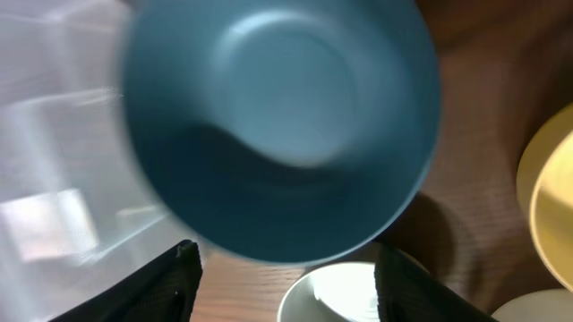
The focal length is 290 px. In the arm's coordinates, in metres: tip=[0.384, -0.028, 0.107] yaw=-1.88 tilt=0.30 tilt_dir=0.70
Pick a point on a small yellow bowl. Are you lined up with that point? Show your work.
Small yellow bowl: at (546, 165)
Spot straight below the gripper: (327, 166)
Gap right in the picture ≈ 0.102 m
Gap up in the picture ≈ 0.023 m
Picture right, in the arm's axes = (cos(yaw), sin(yaw)) = (cos(-1.88), sin(-1.88)) = (-0.304, -0.953)
Picture up, in the arm's axes = (-sin(yaw), cos(yaw)) = (0.953, -0.304)
Move = gap right × picture right + gap up × picture up = 0.102 × (-0.304, -0.953) + 0.023 × (0.953, -0.304) = (-0.009, -0.104) m
Goal = tip + move = (0.384, -0.028) + (-0.009, -0.104) = (0.375, -0.132) m
Length of the move = √((-0.009)² + (-0.104)²) = 0.104 m
Lined up (within 0.02 m)? 0.104 ≥ 0.02, so no
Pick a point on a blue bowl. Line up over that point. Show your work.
Blue bowl: at (281, 88)
Spot straight below the gripper: (327, 166)
Gap right in the picture ≈ -0.033 m
Gap up in the picture ≈ 0.052 m
Picture right, in the arm's axes = (cos(yaw), sin(yaw)) = (cos(-1.88), sin(-1.88)) = (-0.304, -0.953)
Picture up, in the arm's axes = (-sin(yaw), cos(yaw)) = (0.953, -0.304)
Move = gap right × picture right + gap up × picture up = -0.033 × (-0.304, -0.953) + 0.052 × (0.953, -0.304) = (0.060, 0.016) m
Goal = tip + move = (0.384, -0.028) + (0.060, 0.016) = (0.444, -0.012) m
Length of the move = √(0.060² + 0.016²) = 0.062 m
Lined up already (within 0.02 m)? 0.062 ≥ 0.02, so no
